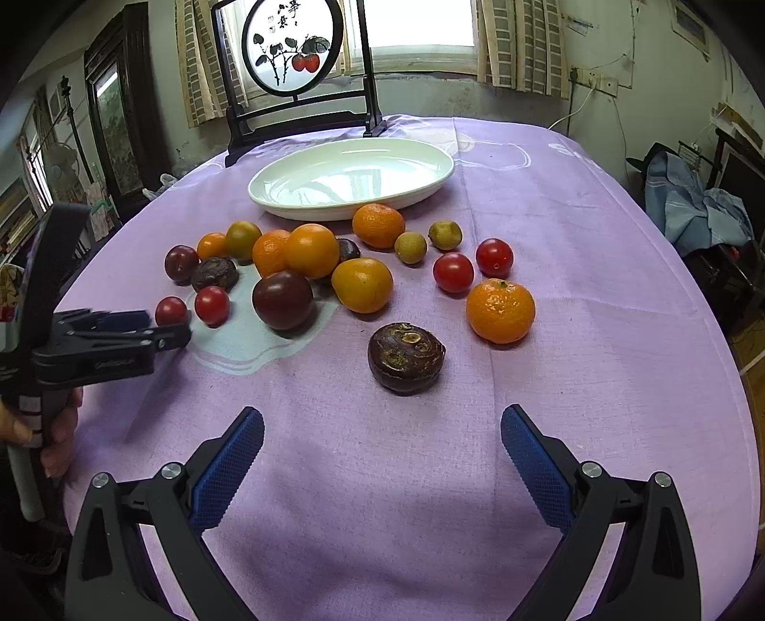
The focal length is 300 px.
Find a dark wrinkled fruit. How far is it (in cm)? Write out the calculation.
Location: (406, 358)
Endpoints: (368, 343), (439, 374)
Apparent span = sqrt((439 - 368)**2 + (374 - 343)**2) = 77 px
Real span ~ 4.1 cm
Distance from the camera = focal length * real span / apparent span = 300 * 4.1 / 77 = 16.0 cm
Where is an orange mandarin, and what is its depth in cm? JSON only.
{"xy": [499, 310], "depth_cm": 15.7}
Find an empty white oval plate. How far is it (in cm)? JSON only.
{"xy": [351, 179], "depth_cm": 35.1}
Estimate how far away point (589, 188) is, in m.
0.31
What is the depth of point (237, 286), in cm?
23.5
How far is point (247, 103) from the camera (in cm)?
92.4
